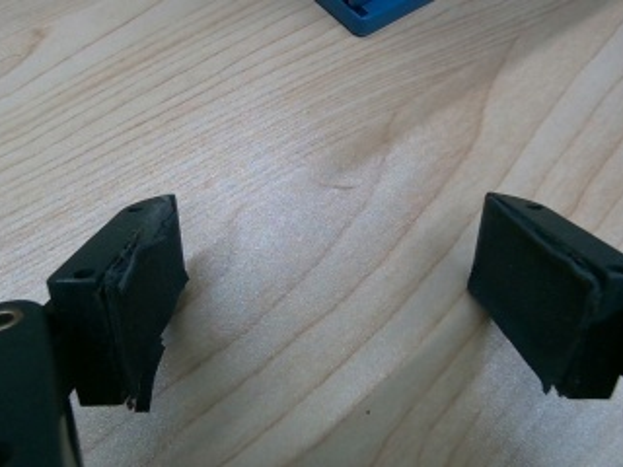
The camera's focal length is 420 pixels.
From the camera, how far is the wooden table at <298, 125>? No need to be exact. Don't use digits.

Thirteen centimetres

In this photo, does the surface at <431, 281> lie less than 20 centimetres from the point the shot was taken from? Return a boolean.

True

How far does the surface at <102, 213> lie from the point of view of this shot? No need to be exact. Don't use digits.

Eleven centimetres

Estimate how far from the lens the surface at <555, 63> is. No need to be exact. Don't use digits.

Fourteen centimetres

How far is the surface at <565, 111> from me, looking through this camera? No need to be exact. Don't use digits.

Thirteen centimetres

